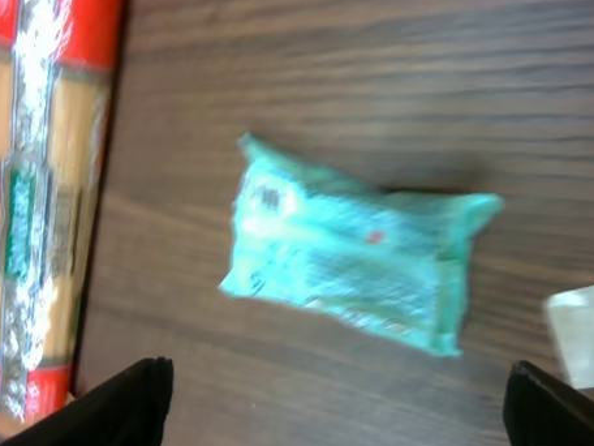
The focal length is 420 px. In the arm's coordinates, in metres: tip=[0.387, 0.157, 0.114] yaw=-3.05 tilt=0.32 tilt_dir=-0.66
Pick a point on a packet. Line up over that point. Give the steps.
Packet: pixel (352, 253)
Where the gripper would land: (386, 262)
Offset right in the image ≈ -0.016 m
Offset up in the image ≈ 0.002 m
Image right, in the arm's axes = (cos(yaw), sin(yaw)) = (cos(-3.05), sin(-3.05)) = (-0.996, -0.091)
Image up, in the arm's axes = (-sin(yaw), cos(yaw)) = (0.091, -0.996)
Move = offset right * image right + offset up * image up = -0.016 * (-0.996, -0.091) + 0.002 * (0.091, -0.996) = (0.016, -0.001) m
New position = tip + move = (0.387, 0.157) + (0.016, -0.001) = (0.403, 0.156) m
Distance to move = sqrt(0.016^2 + (-0.001)^2) = 0.016 m
Already lined up (within 0.02 m)? 0.016 < 0.02, so yes
